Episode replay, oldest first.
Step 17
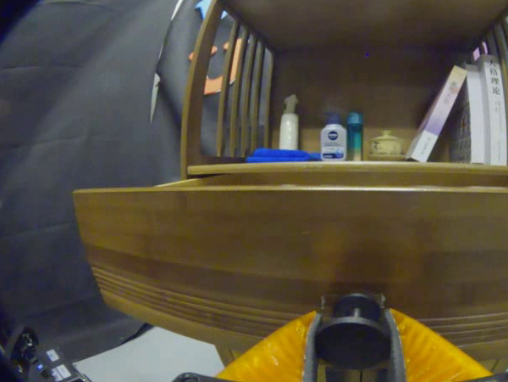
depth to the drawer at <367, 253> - 0.129m
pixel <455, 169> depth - 0.257m
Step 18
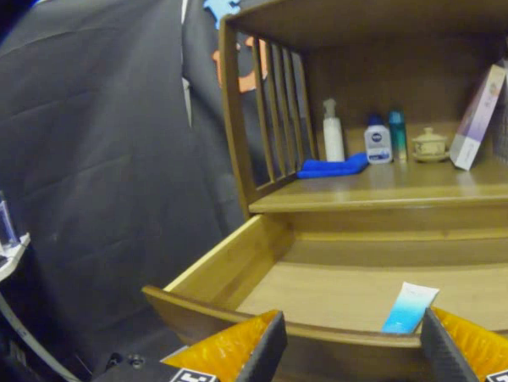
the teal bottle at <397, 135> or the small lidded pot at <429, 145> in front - The small lidded pot
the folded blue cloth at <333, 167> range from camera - 0.550m
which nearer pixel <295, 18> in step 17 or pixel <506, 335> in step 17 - Pixel <506, 335> in step 17
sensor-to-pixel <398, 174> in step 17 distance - 0.300m
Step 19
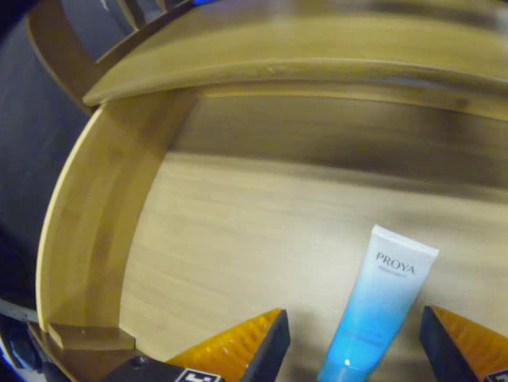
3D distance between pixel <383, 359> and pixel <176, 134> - 0.304m
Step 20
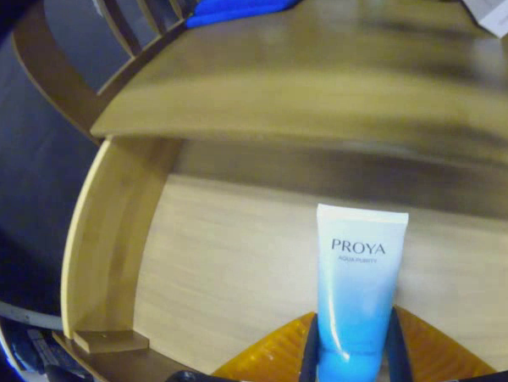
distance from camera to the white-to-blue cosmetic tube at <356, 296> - 0.104m
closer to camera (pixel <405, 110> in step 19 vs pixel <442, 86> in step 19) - Pixel <442, 86> in step 19
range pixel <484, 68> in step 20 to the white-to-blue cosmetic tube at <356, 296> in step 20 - 0.198m
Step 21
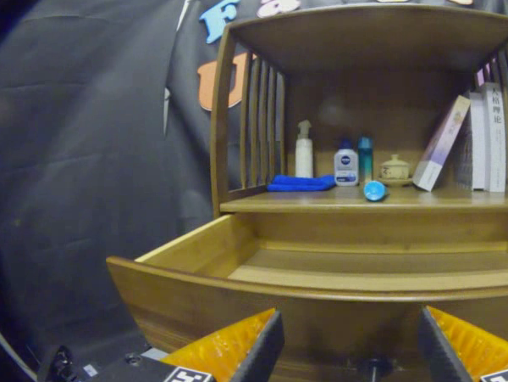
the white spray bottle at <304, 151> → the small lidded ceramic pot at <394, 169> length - 0.235m
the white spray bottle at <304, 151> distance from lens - 0.683m
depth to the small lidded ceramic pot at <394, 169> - 0.559m
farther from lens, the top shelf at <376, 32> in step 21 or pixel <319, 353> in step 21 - The top shelf at <376, 32> in step 21
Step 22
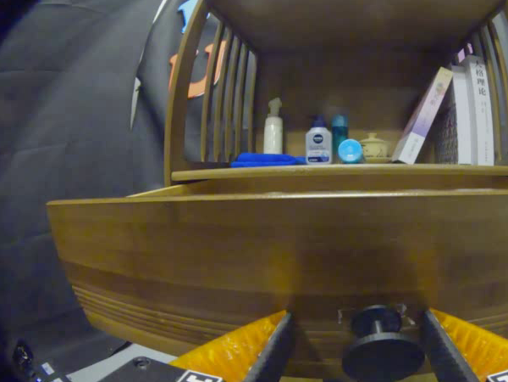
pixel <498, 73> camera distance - 0.297m
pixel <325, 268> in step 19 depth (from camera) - 0.175m
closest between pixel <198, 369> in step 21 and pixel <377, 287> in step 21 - Pixel <198, 369> in step 21
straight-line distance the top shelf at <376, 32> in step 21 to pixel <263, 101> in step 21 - 0.304m
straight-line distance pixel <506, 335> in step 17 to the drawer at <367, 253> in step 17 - 0.121m
